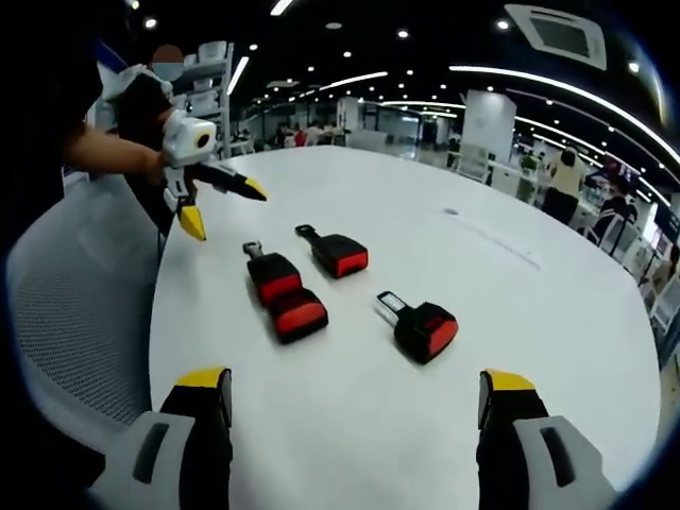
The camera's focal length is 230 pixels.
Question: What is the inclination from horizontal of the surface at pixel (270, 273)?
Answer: 4°

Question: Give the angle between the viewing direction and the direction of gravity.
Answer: 57°

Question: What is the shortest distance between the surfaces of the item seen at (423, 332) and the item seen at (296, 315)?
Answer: 2.4 in

